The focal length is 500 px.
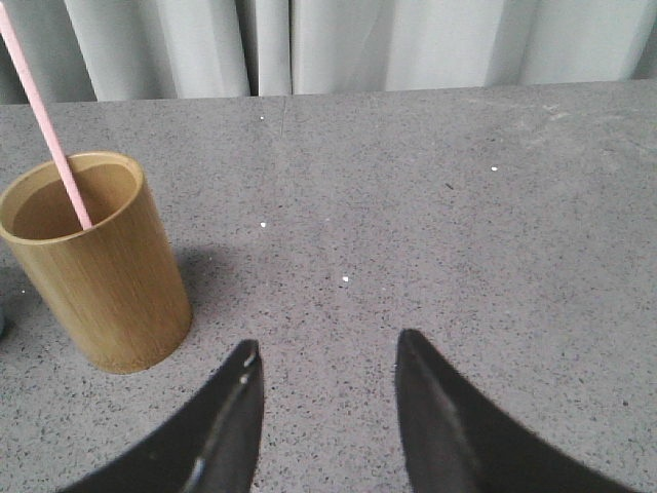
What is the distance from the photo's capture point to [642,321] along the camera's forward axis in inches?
14.39

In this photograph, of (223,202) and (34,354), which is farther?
(223,202)

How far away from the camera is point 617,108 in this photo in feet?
1.882

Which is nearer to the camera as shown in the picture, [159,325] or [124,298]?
[124,298]

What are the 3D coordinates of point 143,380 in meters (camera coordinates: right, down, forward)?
(-0.123, 0.098, 0.343)

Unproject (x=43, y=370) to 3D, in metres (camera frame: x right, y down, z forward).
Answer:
(-0.194, 0.093, 0.352)

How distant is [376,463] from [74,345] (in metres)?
0.227

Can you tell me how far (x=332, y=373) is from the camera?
34.4 cm

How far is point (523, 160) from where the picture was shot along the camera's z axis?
0.510 m

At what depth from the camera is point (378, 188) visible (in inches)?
19.14

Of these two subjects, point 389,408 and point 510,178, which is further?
point 510,178

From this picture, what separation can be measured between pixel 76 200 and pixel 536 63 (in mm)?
569

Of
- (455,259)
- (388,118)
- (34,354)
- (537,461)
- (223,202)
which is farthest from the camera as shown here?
(388,118)

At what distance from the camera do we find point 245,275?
16.14 inches

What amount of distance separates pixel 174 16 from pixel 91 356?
40.0 centimetres

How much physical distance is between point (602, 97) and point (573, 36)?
3.21 inches

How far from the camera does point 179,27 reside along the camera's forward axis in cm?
57.7

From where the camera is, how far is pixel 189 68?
611 millimetres

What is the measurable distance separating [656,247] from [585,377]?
0.155m

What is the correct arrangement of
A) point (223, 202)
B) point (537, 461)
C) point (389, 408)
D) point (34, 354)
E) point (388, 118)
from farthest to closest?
point (388, 118) > point (223, 202) > point (34, 354) > point (389, 408) > point (537, 461)

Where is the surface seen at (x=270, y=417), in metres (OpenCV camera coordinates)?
(-0.035, 0.116, 0.322)

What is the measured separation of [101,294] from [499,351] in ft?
0.852

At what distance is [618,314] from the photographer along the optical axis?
371 millimetres
